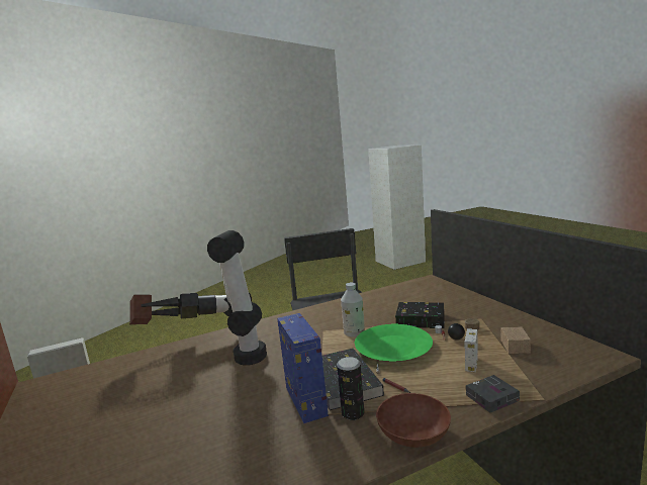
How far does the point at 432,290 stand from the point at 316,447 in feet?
3.038

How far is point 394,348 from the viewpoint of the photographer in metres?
1.269

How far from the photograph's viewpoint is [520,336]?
3.900 feet

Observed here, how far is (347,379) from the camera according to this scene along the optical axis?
3.113 feet

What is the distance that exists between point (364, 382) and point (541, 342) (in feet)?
1.807

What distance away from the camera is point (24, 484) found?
2.907 ft

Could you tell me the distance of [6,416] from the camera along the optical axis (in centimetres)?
112.8

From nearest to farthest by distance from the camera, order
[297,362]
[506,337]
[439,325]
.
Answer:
[297,362] → [506,337] → [439,325]

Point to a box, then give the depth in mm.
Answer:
(471,350), 1104 mm

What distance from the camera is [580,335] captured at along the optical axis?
124.9 centimetres

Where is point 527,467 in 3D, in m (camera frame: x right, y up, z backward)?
(0.740, -0.818, -1.575)

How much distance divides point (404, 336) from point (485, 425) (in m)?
0.428

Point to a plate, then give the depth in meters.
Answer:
(393, 343), 1.299 meters

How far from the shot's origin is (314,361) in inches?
37.93

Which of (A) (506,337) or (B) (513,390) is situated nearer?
(B) (513,390)

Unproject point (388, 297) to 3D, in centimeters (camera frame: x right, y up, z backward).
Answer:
(25.0, -21.1, -166.2)

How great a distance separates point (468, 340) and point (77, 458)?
0.951 metres

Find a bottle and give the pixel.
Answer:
(352, 311)

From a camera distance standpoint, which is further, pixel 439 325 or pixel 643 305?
pixel 439 325

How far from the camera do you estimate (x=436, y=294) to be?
1647mm
